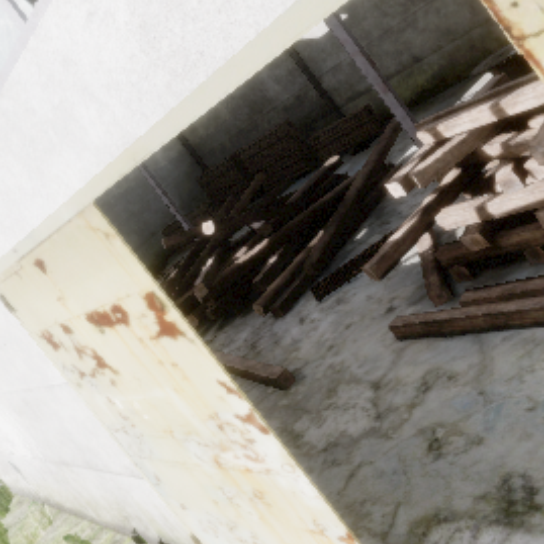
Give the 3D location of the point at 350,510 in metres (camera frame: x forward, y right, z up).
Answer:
(6.76, 0.67, -2.26)

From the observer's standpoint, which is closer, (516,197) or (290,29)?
(290,29)

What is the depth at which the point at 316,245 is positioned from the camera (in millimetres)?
13304

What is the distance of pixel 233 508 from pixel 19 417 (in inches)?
187

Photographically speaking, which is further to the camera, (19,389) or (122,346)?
(19,389)

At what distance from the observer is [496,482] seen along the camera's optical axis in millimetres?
6019

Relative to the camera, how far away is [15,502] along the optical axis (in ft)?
43.6

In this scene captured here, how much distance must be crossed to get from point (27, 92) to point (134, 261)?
4.18 ft

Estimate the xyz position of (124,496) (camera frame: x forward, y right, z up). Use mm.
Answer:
(8019, -1868, -2735)

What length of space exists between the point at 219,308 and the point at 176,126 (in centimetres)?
1124

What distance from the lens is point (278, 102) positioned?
24574mm

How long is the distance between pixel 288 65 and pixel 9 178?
65.6 ft

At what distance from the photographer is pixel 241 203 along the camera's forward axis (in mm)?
15526

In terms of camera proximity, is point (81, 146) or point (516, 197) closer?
point (81, 146)

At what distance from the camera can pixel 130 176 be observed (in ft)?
88.4

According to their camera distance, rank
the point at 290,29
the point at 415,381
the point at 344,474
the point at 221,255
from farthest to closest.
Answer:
1. the point at 221,255
2. the point at 415,381
3. the point at 344,474
4. the point at 290,29

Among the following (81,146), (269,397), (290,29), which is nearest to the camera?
(290,29)

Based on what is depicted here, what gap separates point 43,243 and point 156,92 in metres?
2.27

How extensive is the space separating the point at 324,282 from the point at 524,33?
10.6 m

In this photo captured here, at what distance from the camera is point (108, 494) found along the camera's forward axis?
8.48 meters

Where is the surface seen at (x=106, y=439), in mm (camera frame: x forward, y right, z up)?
(7068, -1859, -1828)

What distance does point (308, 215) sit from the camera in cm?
1461

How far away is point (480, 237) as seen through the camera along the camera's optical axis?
867 cm
